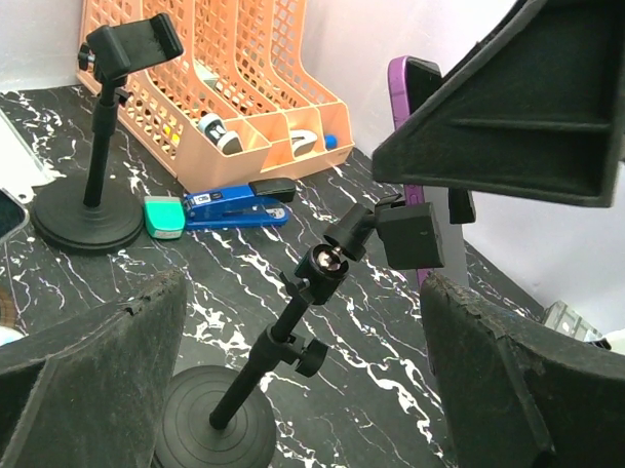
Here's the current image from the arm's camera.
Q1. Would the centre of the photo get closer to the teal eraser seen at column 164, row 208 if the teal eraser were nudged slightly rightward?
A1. yes

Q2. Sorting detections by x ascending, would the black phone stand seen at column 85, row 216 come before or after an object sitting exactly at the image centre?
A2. before

